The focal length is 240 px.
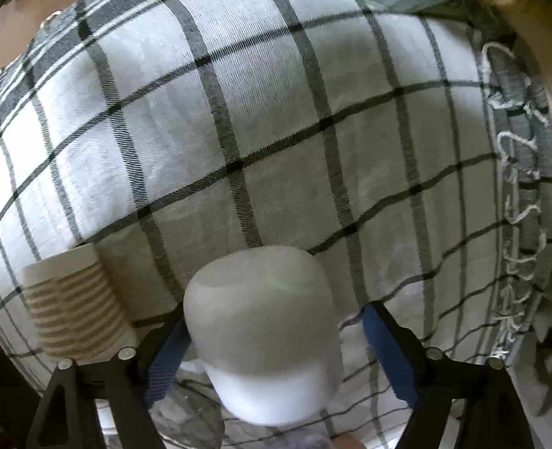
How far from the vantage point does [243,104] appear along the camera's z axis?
0.356 feet

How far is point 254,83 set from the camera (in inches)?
4.19

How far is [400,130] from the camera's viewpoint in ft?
0.40

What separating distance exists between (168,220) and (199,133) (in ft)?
0.15

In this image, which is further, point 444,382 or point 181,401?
point 181,401

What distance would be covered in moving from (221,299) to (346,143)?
9.7 centimetres

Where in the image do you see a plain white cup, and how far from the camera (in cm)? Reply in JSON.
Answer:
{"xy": [265, 330], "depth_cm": 7.5}

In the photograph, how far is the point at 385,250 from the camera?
0.451 feet

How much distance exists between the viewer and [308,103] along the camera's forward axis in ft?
0.37

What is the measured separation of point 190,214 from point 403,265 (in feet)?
0.44

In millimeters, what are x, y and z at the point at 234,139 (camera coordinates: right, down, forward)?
(-20, -41, 112)

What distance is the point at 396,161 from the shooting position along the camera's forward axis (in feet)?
0.41

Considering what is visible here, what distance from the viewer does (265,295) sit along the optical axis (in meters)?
0.08

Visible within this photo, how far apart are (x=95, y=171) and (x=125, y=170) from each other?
2.1 cm

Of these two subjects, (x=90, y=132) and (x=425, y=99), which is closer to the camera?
(x=90, y=132)

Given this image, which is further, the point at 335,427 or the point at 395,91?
the point at 335,427

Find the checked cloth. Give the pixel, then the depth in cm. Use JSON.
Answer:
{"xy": [237, 125], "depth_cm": 11.1}

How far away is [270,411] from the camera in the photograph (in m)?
0.07

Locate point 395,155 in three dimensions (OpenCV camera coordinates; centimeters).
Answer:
(6.9, -4.1, 12.4)

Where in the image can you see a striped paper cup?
[76, 310]
